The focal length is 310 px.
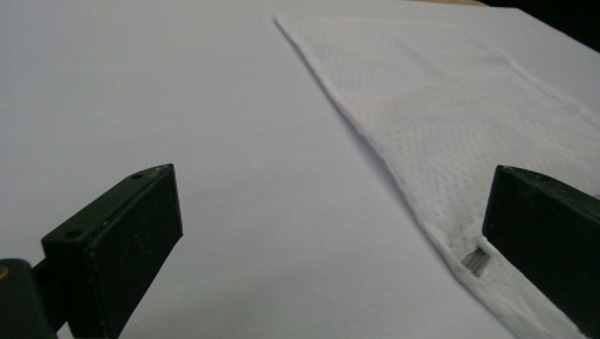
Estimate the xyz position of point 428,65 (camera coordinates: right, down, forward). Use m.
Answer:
(0.141, -0.115, 0.338)

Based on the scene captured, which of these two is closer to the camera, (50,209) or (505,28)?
(50,209)

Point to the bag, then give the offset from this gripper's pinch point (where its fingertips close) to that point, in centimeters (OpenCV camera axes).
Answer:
(437,120), offset (11.0, -4.5, 15.4)

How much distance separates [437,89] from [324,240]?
215 mm

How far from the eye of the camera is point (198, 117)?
21.9cm

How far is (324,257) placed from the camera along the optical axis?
165 millimetres

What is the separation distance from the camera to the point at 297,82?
270 millimetres

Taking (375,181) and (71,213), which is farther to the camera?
(375,181)

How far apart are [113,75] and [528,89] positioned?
16.44 inches

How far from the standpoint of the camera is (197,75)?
0.250m

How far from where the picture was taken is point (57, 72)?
0.729ft

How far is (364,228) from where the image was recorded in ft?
0.598

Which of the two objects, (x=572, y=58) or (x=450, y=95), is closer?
(x=450, y=95)

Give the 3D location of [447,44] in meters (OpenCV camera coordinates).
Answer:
(0.190, -0.161, 0.392)

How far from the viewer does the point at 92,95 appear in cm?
21.3

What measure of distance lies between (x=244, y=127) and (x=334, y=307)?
134mm

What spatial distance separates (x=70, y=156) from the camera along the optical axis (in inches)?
6.96

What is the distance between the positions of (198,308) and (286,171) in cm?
9.5
